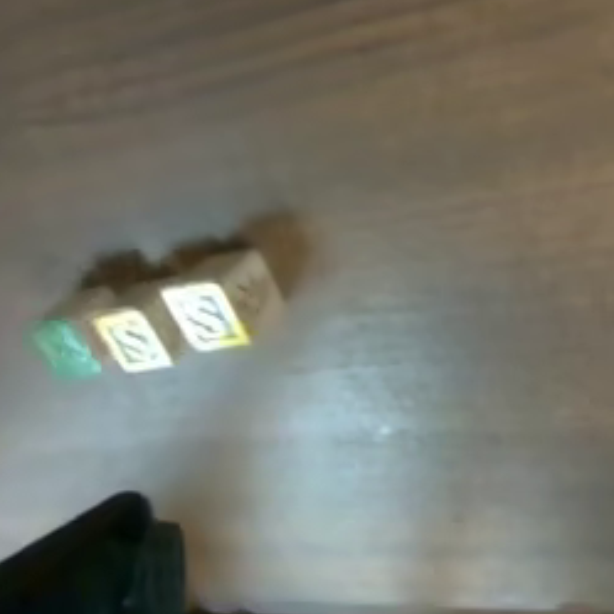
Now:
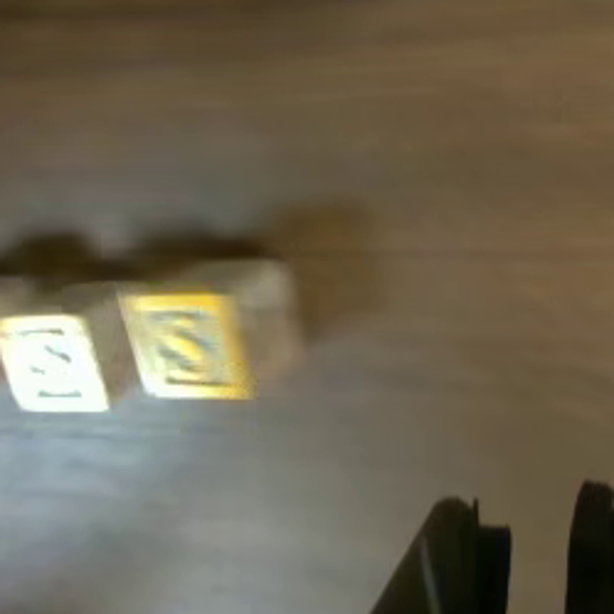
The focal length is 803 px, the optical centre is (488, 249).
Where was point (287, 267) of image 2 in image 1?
[260, 252]
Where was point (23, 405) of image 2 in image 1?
[126, 370]
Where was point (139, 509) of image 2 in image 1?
[219, 421]
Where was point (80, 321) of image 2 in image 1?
[143, 311]
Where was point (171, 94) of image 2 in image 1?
[160, 156]
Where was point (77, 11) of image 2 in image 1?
[88, 113]
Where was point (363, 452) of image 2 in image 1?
[342, 361]
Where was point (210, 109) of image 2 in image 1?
[186, 161]
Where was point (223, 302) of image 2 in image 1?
[223, 282]
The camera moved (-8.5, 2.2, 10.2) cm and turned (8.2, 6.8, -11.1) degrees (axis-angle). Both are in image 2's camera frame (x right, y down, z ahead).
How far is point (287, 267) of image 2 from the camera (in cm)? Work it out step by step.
Match in image 1: (260, 252)
Lens distortion: small
Corrected for the turn = (260, 252) rotated by (-8.2, -6.8, 11.1) degrees = (144, 314)
Parallax in x = 144 - 287 = -143 px
Pixels from centre = 144 - 488 = -344 px
Depth = (focal length * move right - pixels from centre * move ahead) / parallax = (803 * (-8.5) - (-344) * 10.2) / (-143) = (-6825.5 - (-3508.8)) / (-143) = -3316.7 / (-143) = 23.2 cm
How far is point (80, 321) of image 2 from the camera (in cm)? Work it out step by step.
Match in image 1: (143, 311)
Lens distortion: small
Corrected for the turn = (143, 311) rotated by (-8.2, -6.8, 11.1) degrees = (-1, 352)
Parallax in x = -1 - 80 = -81 px
Pixels from centre = -1 - 488 = -489 px
Depth = (focal length * move right - pixels from centre * move ahead) / parallax = (803 * (-8.5) - (-489) * 10.2) / (-81) = (-6825.5 - (-4987.8)) / (-81) = -1837.7 / (-81) = 22.7 cm
